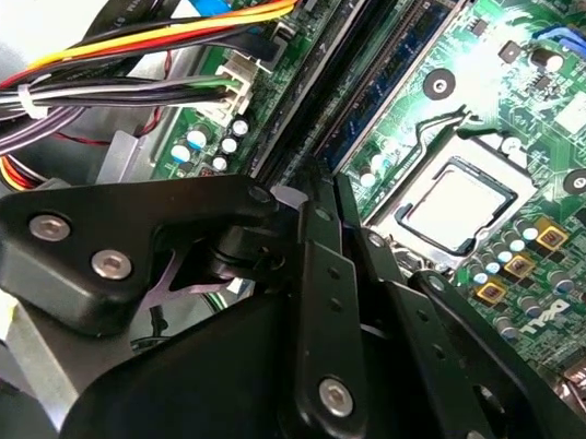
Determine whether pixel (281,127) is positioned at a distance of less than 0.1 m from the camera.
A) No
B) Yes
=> A)
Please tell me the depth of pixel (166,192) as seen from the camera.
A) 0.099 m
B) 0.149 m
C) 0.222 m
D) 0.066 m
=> A)
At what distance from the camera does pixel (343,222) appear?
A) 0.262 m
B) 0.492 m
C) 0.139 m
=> C)
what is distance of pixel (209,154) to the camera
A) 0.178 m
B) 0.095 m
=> A)
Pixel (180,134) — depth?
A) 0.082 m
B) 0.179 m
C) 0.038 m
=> B)
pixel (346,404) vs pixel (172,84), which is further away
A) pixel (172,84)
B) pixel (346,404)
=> A)
